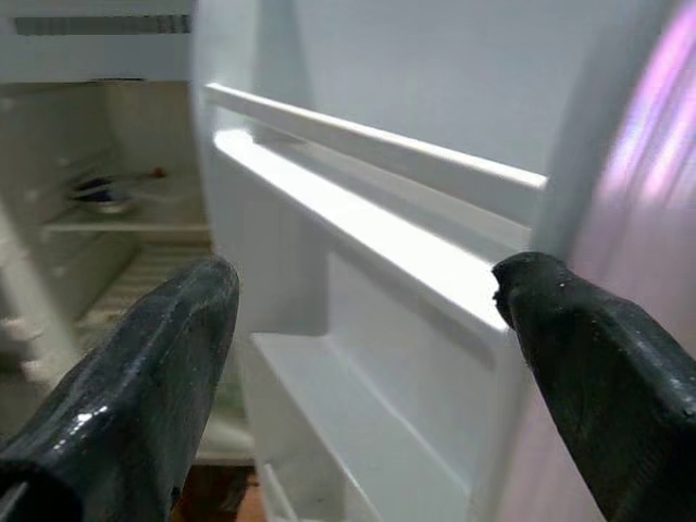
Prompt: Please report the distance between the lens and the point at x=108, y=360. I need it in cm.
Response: 6.3 cm.

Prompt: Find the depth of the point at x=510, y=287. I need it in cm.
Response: 9.8 cm.

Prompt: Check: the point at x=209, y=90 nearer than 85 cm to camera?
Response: Yes.

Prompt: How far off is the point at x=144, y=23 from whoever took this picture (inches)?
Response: 20.1 in.

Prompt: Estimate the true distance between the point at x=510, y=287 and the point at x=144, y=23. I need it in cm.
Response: 57.1 cm.

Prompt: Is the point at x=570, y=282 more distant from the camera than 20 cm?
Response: No.

